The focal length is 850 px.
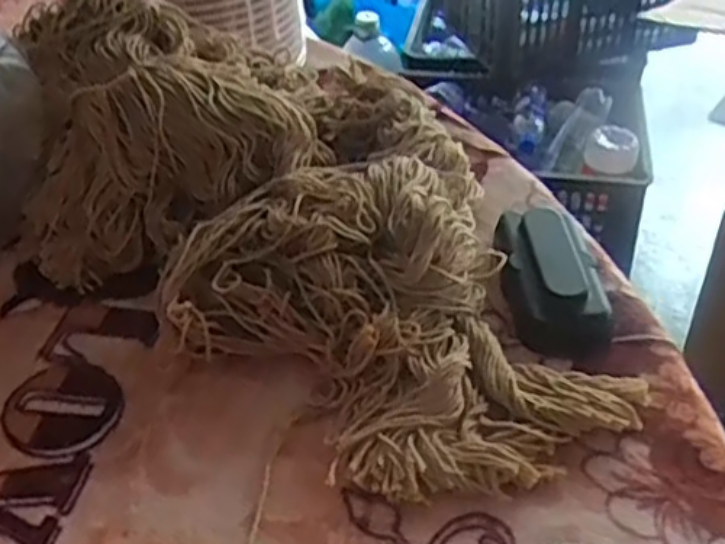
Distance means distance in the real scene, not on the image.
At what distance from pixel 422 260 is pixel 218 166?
13.1 centimetres

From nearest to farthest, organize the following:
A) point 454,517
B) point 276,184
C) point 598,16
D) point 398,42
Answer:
1. point 454,517
2. point 276,184
3. point 598,16
4. point 398,42

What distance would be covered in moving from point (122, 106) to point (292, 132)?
93mm

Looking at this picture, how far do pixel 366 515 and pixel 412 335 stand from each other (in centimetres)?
9.2

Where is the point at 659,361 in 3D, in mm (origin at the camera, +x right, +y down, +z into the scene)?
(154, 47, 436)

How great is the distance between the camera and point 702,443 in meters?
0.396

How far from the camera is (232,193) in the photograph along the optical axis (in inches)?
18.99

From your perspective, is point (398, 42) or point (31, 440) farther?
point (398, 42)

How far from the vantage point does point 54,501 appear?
0.391m

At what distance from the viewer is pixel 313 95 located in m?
0.545

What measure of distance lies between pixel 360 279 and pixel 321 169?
0.302 feet

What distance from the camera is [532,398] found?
1.311 ft

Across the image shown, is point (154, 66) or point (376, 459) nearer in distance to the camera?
point (376, 459)

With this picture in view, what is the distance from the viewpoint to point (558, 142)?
4.913 ft

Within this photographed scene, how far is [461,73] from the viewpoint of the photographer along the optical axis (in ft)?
5.259

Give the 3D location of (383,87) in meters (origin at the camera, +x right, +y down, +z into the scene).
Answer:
(0.014, -0.118, 0.548)

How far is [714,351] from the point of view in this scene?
1.372 meters

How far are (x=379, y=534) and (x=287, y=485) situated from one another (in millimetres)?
49

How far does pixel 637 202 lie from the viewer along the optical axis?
4.549 ft

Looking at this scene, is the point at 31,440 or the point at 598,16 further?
the point at 598,16

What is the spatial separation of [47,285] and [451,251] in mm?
234

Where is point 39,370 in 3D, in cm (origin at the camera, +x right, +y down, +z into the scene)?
(-16.9, 5.2, 45.3)

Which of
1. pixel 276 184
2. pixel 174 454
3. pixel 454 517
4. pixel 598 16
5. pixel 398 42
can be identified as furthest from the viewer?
pixel 398 42
